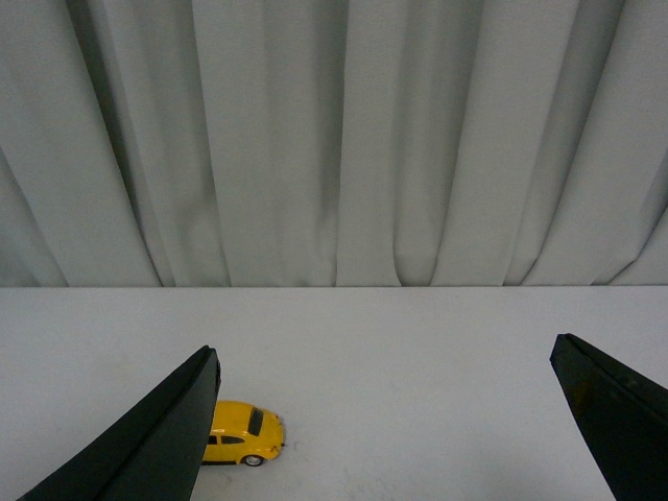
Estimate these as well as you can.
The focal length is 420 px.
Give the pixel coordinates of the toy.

x=245, y=432

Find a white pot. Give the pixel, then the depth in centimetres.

not in view

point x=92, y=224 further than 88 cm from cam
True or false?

false

